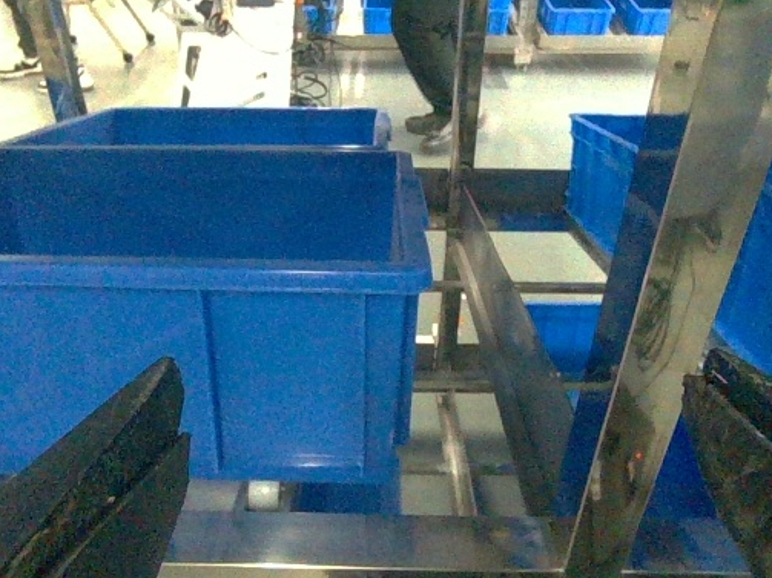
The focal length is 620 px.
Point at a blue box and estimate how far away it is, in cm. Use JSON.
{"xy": [122, 126], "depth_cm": 102.0}
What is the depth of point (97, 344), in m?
0.40
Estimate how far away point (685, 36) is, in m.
0.24
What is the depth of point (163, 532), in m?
0.09
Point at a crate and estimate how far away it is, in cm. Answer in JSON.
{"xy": [313, 295], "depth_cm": 37.9}
